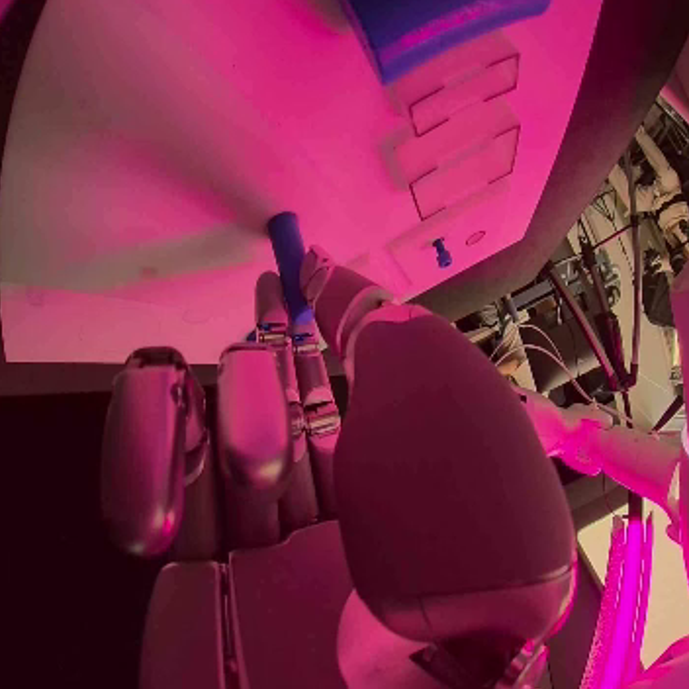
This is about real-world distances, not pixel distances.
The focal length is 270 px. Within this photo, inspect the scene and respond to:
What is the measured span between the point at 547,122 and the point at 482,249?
16.3cm

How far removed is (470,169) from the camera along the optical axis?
0.13 metres

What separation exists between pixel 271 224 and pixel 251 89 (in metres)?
0.06

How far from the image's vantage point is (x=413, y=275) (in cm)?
27.6

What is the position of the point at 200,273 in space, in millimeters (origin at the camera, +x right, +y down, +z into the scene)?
(-85, -34, 141)

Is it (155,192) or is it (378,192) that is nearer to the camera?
(155,192)

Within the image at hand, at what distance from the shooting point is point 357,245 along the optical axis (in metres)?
0.19

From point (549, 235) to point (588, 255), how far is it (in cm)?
43.0

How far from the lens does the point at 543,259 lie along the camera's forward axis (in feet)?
1.43

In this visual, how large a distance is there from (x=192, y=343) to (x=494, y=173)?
265 mm

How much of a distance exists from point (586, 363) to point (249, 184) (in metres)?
1.64

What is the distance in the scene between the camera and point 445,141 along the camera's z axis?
109 mm

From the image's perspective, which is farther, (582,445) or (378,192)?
(582,445)

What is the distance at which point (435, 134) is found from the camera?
0.347 feet

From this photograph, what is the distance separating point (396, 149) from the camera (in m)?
0.12

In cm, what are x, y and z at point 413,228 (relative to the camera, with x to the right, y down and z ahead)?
(5.4, -7.4, 19.6)

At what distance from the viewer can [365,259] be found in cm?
21.3

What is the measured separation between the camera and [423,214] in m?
0.15

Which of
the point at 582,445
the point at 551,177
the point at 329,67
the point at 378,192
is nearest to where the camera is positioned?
the point at 329,67

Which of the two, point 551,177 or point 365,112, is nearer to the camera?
point 365,112

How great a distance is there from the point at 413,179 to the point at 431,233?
87 millimetres

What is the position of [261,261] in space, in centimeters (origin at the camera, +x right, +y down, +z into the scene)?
(-5.3, -4.2, 16.0)

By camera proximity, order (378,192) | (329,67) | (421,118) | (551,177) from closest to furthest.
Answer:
(329,67), (421,118), (378,192), (551,177)
